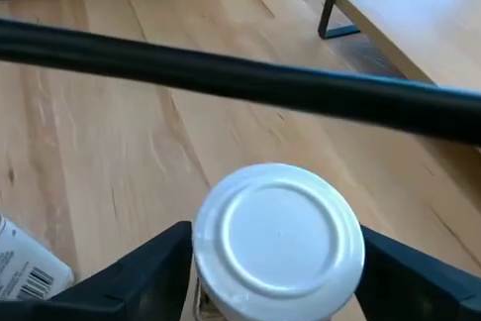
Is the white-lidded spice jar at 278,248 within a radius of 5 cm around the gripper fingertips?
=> Yes.
